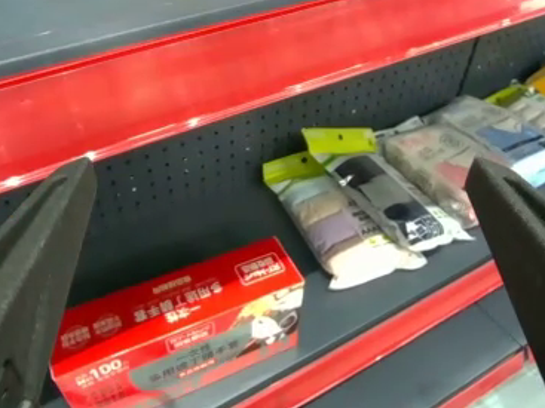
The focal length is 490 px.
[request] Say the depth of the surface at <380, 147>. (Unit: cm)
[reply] Estimated at 79.5 centimetres.
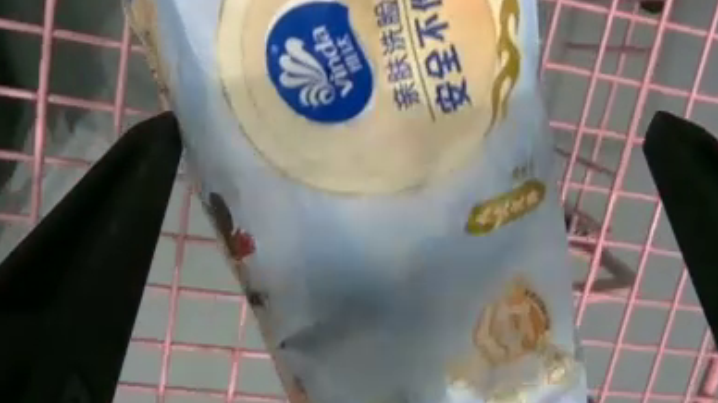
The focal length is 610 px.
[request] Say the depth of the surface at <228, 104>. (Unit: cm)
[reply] Estimated at 11.2 centimetres.
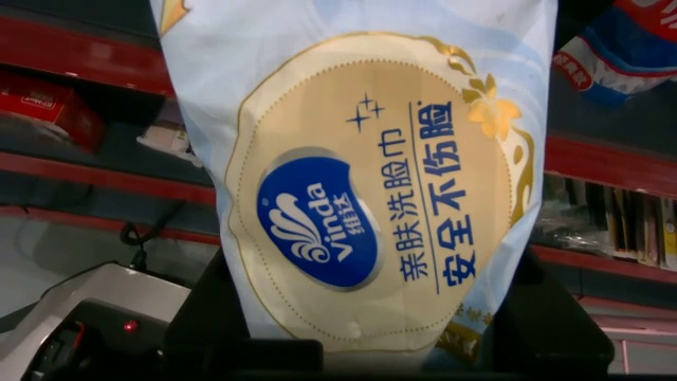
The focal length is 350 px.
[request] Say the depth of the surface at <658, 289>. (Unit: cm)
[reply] Estimated at 119.9 centimetres.
